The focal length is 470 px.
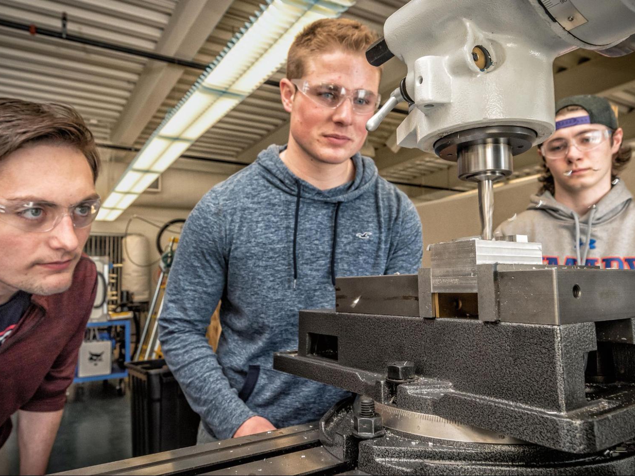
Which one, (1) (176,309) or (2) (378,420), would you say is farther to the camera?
(1) (176,309)

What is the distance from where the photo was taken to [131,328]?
8.14m

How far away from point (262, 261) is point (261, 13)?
61.9 inches

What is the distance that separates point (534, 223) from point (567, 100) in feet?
1.54

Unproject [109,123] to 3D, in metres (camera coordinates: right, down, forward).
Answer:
(-2.57, -1.42, 5.91)

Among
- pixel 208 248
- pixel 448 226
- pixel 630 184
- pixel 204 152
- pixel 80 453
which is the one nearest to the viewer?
pixel 208 248

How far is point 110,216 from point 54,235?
288 inches

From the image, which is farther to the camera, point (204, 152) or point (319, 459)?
point (204, 152)

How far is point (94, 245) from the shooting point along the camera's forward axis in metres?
8.24

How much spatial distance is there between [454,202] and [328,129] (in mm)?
1638

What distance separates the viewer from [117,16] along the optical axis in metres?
3.64

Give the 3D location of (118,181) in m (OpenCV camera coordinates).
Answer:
(-2.51, -0.72, 6.04)

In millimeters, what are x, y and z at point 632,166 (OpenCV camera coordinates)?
(1218, -276, 1732)

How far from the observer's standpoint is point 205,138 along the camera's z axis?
6824 millimetres

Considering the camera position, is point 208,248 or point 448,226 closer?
point 208,248

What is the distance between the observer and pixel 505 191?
7.72 ft

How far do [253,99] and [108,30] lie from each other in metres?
1.93

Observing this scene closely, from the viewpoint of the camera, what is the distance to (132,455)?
113 inches

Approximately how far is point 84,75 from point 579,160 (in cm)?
465

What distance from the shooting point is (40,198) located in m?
1.19

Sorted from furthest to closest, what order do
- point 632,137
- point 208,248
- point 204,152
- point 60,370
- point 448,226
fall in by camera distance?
point 204,152 → point 632,137 → point 448,226 → point 60,370 → point 208,248

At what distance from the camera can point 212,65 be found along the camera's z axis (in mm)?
2926

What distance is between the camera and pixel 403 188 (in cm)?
877
